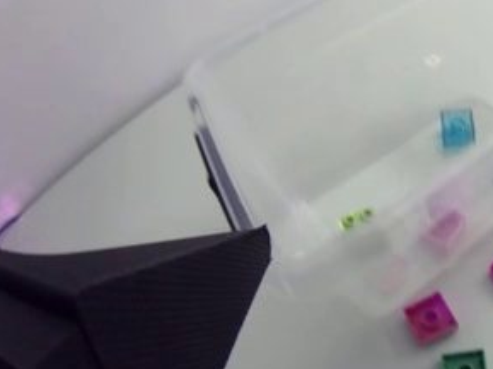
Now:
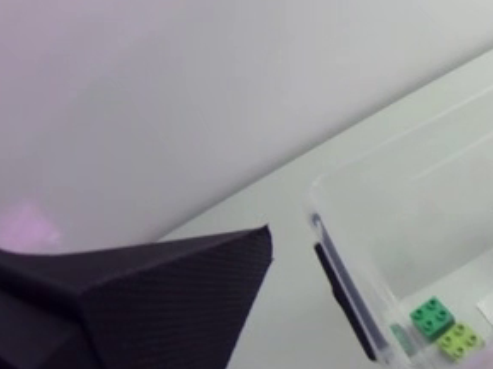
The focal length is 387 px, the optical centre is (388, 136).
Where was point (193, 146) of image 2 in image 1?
[106, 63]
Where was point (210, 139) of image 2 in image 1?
[123, 54]
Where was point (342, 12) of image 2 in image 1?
out of view
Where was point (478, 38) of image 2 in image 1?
out of view
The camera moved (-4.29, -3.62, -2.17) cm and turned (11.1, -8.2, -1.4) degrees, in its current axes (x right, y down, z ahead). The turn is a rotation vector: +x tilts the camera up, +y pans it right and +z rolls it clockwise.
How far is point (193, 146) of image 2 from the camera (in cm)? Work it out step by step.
In image 1: (106, 63)
Lens distortion: too large to triangulate
Estimated depth: about 53.3 cm
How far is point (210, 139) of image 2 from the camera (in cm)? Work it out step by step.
In image 1: (123, 54)
Lens distortion: too large to triangulate
Estimated depth: about 54.4 cm
